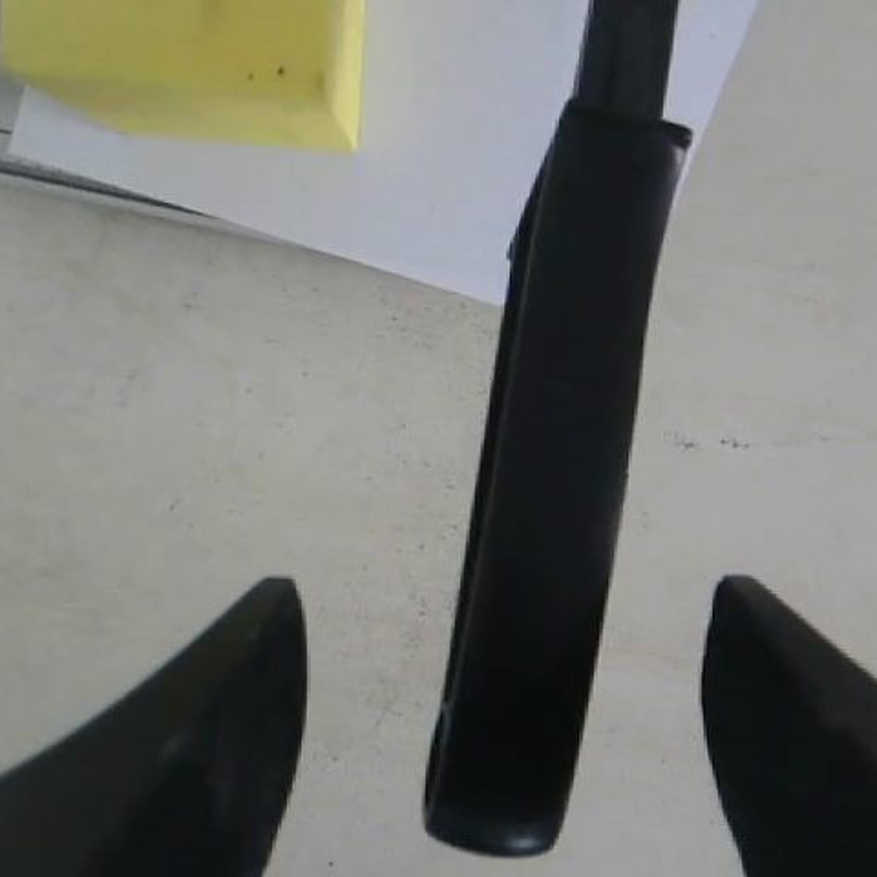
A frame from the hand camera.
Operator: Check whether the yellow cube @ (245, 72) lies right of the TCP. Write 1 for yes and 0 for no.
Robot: 0
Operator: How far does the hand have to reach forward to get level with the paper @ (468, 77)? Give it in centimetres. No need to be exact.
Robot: Approximately 15 cm.
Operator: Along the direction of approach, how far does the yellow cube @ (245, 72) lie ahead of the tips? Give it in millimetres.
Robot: Looks like 82 mm.
